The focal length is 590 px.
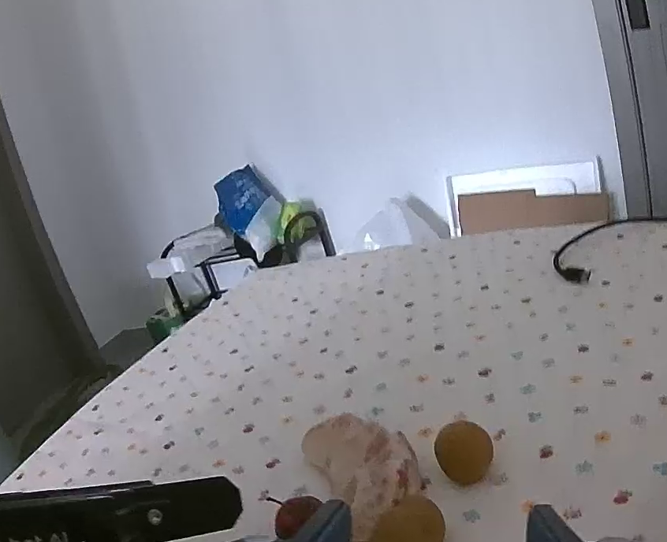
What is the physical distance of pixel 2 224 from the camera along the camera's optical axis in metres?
2.378

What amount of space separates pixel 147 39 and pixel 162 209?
2.301 ft

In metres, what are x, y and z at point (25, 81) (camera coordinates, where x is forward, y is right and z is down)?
(2.445, -1.488, -0.949)

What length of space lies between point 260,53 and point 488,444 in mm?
1883

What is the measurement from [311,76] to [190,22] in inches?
21.44

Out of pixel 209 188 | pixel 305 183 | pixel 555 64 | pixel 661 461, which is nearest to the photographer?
pixel 661 461

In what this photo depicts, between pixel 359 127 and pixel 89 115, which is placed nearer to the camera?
pixel 359 127

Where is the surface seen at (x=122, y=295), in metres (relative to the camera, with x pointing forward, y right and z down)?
(2.707, -1.015, 0.087)

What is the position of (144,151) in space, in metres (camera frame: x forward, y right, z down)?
(2.299, -0.777, -0.503)

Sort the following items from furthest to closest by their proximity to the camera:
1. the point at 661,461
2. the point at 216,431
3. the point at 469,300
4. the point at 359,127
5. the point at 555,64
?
1. the point at 359,127
2. the point at 555,64
3. the point at 469,300
4. the point at 216,431
5. the point at 661,461

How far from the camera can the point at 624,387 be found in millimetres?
255

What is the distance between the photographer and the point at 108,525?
141 mm

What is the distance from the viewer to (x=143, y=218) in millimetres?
2446

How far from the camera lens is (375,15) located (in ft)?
5.491

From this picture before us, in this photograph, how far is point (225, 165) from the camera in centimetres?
215.2

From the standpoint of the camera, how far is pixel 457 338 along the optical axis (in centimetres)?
35.6

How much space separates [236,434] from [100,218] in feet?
8.121

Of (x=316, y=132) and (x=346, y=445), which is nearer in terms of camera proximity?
(x=346, y=445)

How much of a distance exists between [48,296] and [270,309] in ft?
7.905

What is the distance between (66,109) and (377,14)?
150.1cm

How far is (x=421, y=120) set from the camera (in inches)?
68.73

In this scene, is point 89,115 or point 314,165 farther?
point 89,115

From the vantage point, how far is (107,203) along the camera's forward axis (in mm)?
2507
